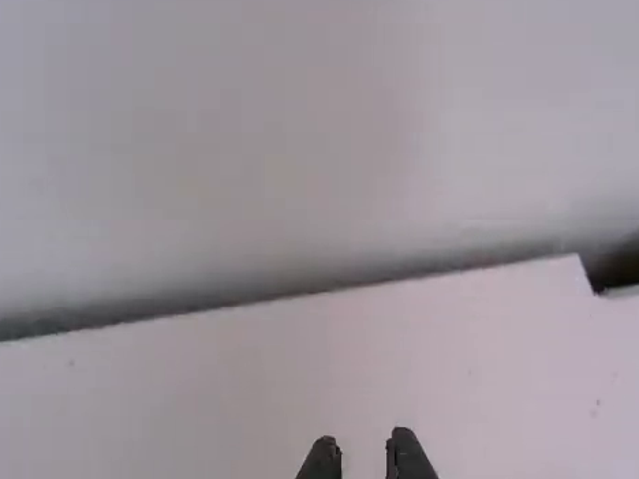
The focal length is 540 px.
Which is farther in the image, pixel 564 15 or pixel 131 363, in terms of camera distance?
pixel 131 363

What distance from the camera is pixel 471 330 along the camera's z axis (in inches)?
11.50

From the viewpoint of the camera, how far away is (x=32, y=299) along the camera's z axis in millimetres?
306

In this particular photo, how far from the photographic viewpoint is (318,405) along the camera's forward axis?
27.6cm

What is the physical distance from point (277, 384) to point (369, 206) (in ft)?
0.346

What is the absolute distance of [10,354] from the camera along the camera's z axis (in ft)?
0.973

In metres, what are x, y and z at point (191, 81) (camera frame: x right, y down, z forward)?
(-0.044, -0.055, 0.192)

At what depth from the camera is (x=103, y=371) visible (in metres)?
0.290

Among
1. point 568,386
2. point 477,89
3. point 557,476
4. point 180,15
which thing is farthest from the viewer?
point 568,386

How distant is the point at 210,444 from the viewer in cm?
26.9

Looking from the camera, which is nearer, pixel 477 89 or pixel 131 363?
pixel 477 89

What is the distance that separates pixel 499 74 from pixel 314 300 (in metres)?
0.159

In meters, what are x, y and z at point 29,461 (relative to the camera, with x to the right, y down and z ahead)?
(-0.144, 0.111, 0.269)

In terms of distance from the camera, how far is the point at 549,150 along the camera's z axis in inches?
9.90

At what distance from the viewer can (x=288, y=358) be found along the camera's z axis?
0.949 ft

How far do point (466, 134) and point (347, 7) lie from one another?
3.41 inches

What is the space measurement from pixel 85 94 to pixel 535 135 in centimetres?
18.6

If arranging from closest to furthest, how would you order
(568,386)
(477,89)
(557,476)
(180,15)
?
(180,15)
(477,89)
(557,476)
(568,386)

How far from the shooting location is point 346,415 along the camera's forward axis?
27.3 centimetres

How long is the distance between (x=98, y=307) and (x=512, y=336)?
0.793 feet

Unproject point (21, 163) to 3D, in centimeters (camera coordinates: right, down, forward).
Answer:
(-11.5, -2.9, 21.6)

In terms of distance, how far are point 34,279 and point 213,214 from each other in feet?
0.351
